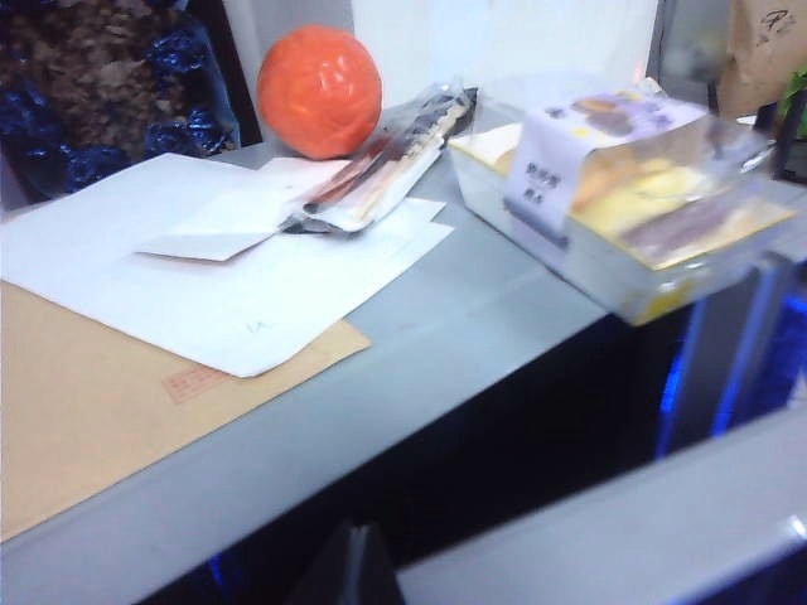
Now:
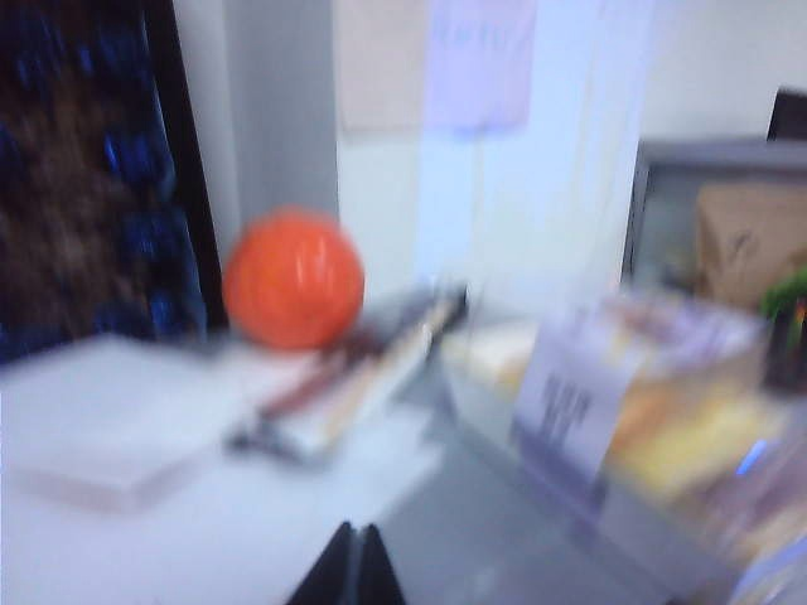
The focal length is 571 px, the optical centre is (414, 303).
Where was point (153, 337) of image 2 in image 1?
[200, 155]
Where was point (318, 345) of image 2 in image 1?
[346, 152]
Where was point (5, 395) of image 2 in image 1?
[103, 204]
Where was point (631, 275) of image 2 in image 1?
[659, 63]
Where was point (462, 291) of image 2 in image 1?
[471, 98]
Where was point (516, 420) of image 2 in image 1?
[505, 197]
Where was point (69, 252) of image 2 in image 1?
[110, 79]
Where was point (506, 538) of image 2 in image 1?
[496, 282]
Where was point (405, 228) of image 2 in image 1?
[419, 30]
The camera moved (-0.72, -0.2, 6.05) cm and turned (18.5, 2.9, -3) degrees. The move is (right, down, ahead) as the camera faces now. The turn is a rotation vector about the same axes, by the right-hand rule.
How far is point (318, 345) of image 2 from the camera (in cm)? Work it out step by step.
Match in image 1: (346, 152)
Lens distortion: small
Corrected for the turn = (346, 152) rotated by (-18.5, -2.9, 3) degrees = (322, 335)
Shift in y = 335 - 345 = -10 px
Pixels from centre = 335 - 303 = 32 px
Depth = (focal length * move down - pixels from centre * move ahead) / shift = (571 * (-0.2) - 32 * 6.05) / (-10) = (-114.2 - 193.6) / (-10) = -307.8 / (-10) = 30.8 cm
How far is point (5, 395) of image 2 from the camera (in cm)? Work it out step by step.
Match in image 1: (103, 204)
Lens distortion: small
Corrected for the turn = (103, 204) rotated by (-18.5, -2.9, 3) degrees = (68, 372)
Shift in x = 68 - 5 = 63 px
Pixels from centre = 68 - 414 = -346 px
Depth = (focal length * move right - pixels from centre * move ahead) / shift = (571 * (-0.72) - (-346) * 6.05) / 63 = (-411.12 - (-2093.3)) / 63 = 1682.18 / 63 = 26.7 cm
